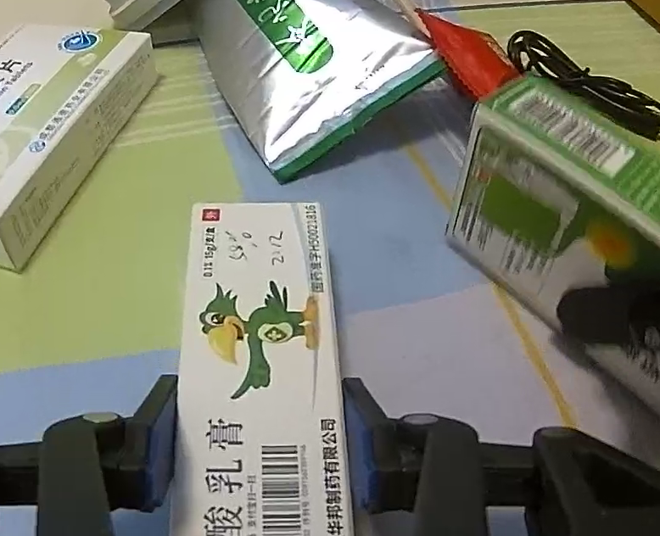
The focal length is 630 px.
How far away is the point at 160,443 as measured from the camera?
0.382ft

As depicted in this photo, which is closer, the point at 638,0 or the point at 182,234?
the point at 182,234

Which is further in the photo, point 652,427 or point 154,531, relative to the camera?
point 652,427

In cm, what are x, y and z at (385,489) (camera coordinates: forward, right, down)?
(10.3, 1.0, 3.8)

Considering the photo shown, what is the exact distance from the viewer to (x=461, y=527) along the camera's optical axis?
7.3 cm

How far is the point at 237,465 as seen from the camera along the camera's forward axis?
13.1 cm

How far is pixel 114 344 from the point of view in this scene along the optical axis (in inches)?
7.20

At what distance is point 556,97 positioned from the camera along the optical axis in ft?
0.590

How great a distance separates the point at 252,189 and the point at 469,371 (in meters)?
0.102

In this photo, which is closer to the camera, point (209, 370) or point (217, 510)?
point (217, 510)

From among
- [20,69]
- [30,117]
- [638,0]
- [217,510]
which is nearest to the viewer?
[217,510]

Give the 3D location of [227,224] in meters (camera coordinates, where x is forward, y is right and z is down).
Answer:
(0.174, -0.028, -0.012)

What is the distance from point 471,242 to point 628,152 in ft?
0.198

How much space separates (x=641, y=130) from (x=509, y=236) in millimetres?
132

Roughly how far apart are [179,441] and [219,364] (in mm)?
21

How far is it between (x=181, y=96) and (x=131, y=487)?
198 millimetres

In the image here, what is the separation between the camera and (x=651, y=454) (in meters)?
0.172

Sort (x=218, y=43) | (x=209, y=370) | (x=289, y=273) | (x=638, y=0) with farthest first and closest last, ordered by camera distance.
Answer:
(x=638, y=0) → (x=218, y=43) → (x=289, y=273) → (x=209, y=370)

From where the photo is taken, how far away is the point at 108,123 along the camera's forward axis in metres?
0.234

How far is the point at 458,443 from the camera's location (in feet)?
0.314

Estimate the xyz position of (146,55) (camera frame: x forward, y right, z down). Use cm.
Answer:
(25.3, -7.8, -9.1)

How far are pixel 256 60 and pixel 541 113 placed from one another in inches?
4.70

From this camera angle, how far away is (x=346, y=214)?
224 mm
